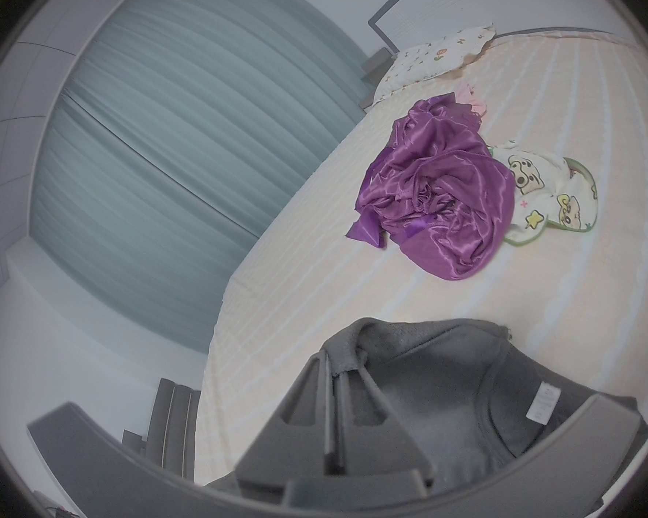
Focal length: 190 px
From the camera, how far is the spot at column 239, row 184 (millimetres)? Somewhere near 1282 millimetres.
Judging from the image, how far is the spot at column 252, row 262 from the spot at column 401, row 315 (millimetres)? approx 928 millimetres
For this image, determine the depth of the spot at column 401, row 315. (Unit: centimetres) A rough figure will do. Somewhere near 23 centimetres.
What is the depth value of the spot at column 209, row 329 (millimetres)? Estimated at 1817 millimetres.
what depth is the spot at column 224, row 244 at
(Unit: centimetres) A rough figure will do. Somewhere near 146 centimetres.
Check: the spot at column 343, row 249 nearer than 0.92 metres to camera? Yes
